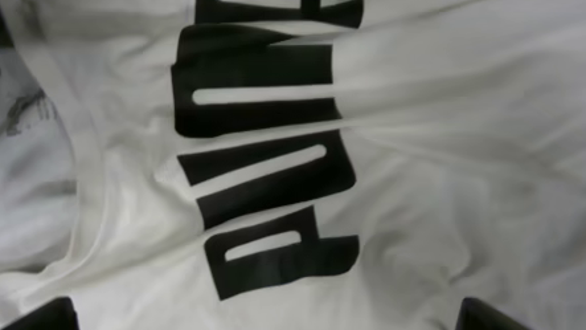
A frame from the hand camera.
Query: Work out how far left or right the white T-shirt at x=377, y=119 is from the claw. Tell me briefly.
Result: Best guess: 6.0 cm to the right.
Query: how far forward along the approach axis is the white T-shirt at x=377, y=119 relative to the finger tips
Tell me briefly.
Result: Around 15.4 cm forward.
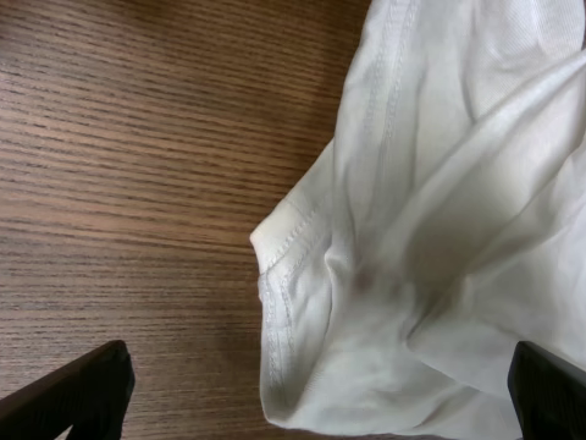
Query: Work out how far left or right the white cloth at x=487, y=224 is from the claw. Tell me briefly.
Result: Best guess: 6.0 cm to the right.
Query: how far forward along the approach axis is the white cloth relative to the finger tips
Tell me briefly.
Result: Around 5.7 cm forward.
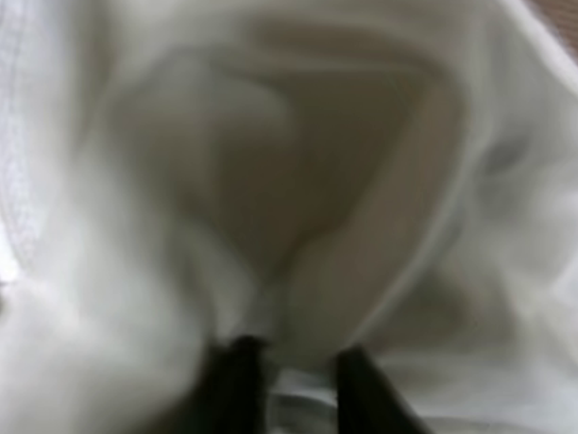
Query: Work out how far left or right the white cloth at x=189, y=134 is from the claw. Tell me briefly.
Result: Best guess: 2.0 cm to the left.
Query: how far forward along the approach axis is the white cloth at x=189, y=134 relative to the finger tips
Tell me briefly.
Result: Around 1.3 cm forward.
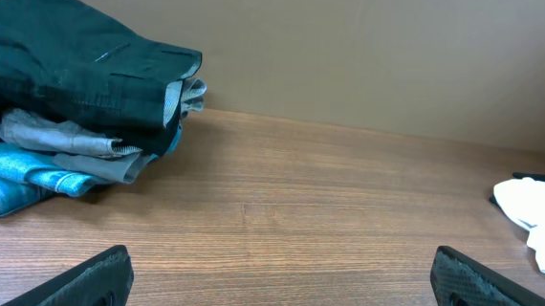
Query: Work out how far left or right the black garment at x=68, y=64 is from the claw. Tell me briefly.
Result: Best guess: 20.1 cm to the left.
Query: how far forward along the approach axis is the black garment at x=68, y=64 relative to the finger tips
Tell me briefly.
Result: Around 22.3 cm forward.
